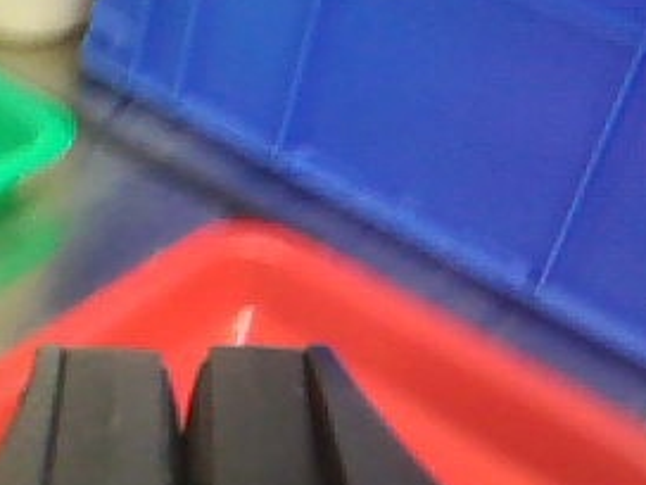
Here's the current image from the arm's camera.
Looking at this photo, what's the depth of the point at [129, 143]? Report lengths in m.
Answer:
It's roughly 0.572 m from the lens.
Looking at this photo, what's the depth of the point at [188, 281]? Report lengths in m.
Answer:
It's roughly 0.449 m from the lens.
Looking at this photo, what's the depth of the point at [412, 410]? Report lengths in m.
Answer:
It's roughly 0.455 m from the lens.
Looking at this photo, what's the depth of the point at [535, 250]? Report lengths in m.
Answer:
It's roughly 0.529 m from the lens.
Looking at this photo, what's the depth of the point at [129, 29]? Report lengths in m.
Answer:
It's roughly 0.593 m from the lens.
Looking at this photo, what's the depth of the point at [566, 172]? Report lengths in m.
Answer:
It's roughly 0.506 m from the lens.
